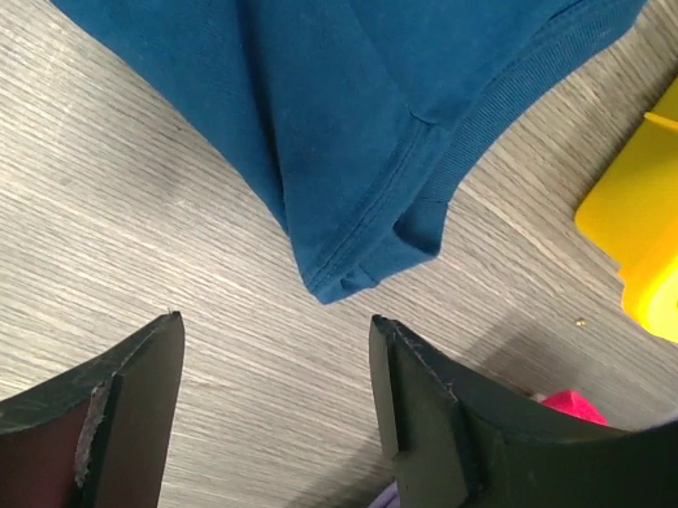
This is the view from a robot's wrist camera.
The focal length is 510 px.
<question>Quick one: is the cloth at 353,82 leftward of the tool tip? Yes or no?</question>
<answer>no</answer>
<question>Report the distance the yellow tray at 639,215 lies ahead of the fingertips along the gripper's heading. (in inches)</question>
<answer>approx. 2.1 inches</answer>
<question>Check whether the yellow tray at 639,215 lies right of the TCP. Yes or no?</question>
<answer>yes</answer>
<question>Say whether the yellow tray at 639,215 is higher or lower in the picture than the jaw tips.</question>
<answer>higher</answer>
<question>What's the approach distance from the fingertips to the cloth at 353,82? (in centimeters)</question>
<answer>approx. 6.3 centimeters</answer>
